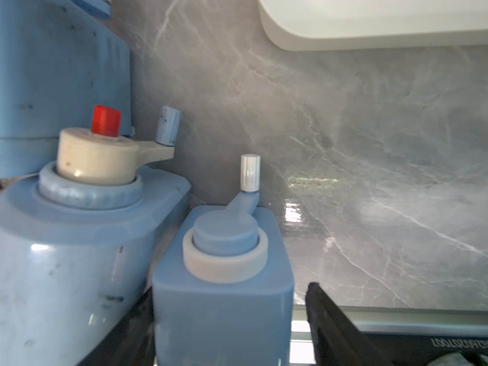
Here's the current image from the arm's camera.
In the wrist-mounted camera's picture, how far above or below the tool's aim does the light blue sharpener at (220, 251) appear? (Unit: cm) Just the number. Use signs: + is up.
=> 3.1
How far does the light blue sharpener at (220, 251) lie from the point of view of this shot? (Unit: cm) Just the number.
=> 7.6
